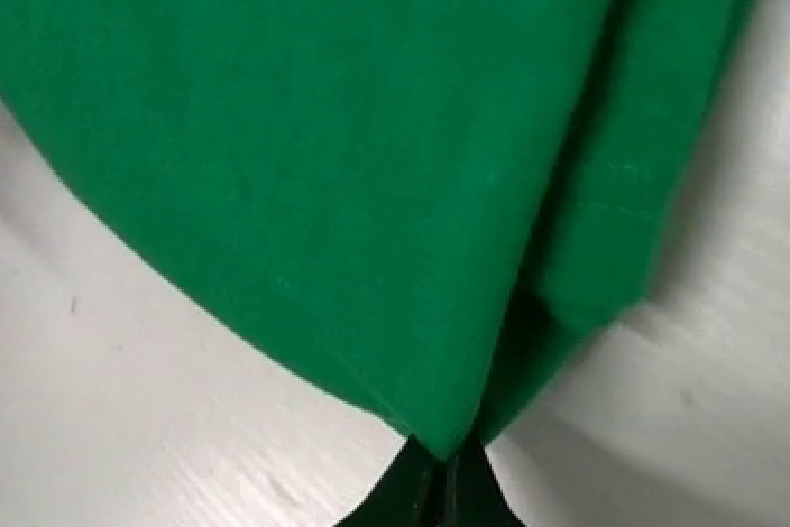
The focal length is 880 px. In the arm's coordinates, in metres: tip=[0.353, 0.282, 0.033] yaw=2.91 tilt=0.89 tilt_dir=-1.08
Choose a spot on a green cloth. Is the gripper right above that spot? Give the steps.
Green cloth: pixel (375, 66)
Going straight down, the gripper lands at: (520, 421)
Gap right in the picture ≈ -0.012 m
Gap up in the picture ≈ 0.062 m
Picture right, in the arm's axes = (cos(yaw), sin(yaw)) = (cos(2.91), sin(2.91)) = (-0.973, 0.230)
Picture up, in the arm's axes = (-sin(yaw), cos(yaw)) = (-0.230, -0.973)
Move = gap right · picture right + gap up · picture up = -0.012 · (-0.973, 0.230) + 0.062 · (-0.230, -0.973) = (-0.003, -0.063) m
Target = tip + move = (0.353, 0.282) + (-0.003, -0.063) = (0.350, 0.219) m
Distance to move = √((-0.003)² + (-0.063)²) = 0.063 m
Lined up (within 0.02 m)? 0.063 ≥ 0.02, so no
